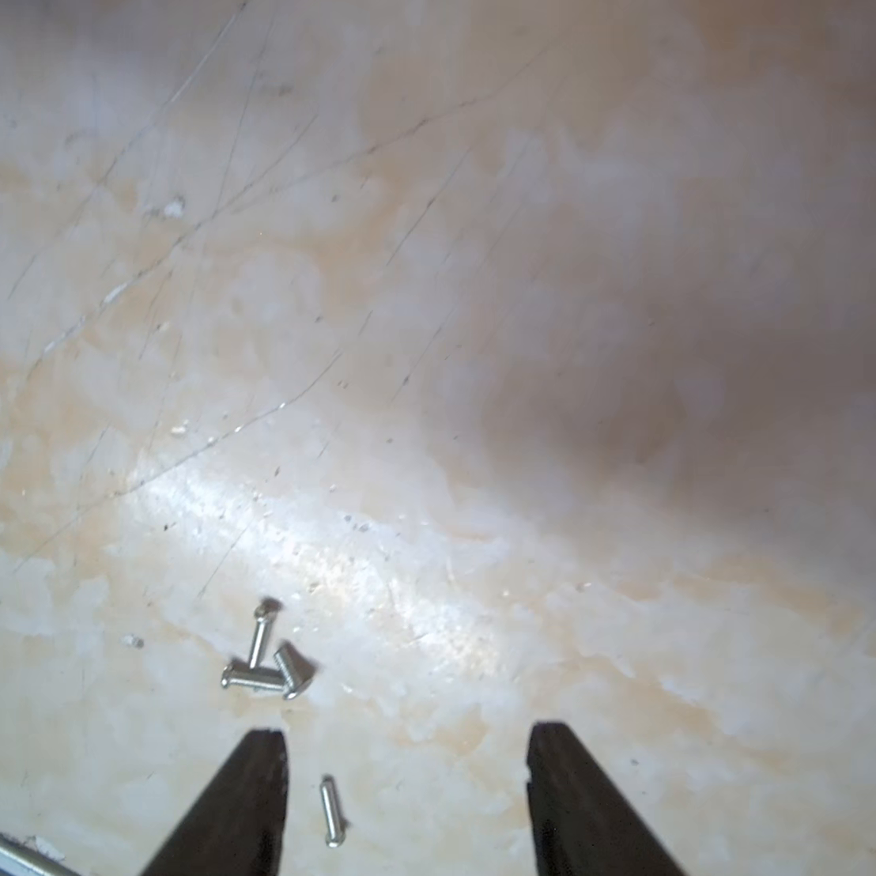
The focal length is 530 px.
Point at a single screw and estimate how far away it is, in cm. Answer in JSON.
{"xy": [330, 813], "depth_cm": 20.4}
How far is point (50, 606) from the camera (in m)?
0.201
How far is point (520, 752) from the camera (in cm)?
19.4
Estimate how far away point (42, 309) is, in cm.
17.9
